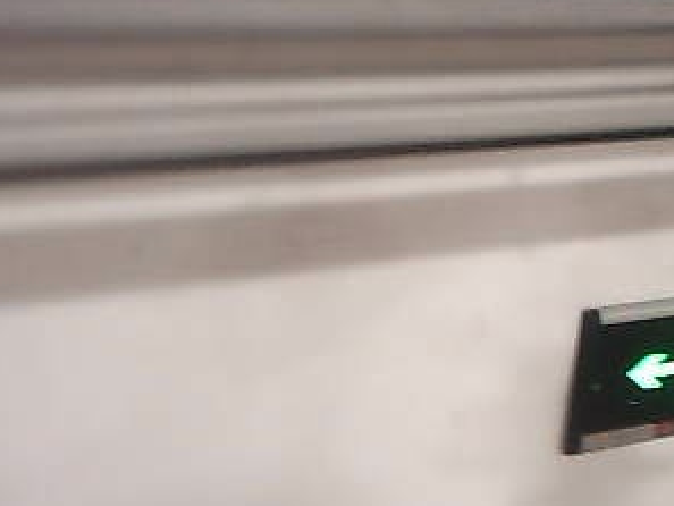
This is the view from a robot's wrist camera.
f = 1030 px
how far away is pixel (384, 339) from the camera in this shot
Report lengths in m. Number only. 0.842
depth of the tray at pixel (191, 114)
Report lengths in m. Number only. 0.412
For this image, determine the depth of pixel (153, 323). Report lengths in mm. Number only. 765
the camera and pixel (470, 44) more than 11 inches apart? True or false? true
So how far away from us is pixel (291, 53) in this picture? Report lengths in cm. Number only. 43.6
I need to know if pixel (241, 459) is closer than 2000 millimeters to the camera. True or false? true
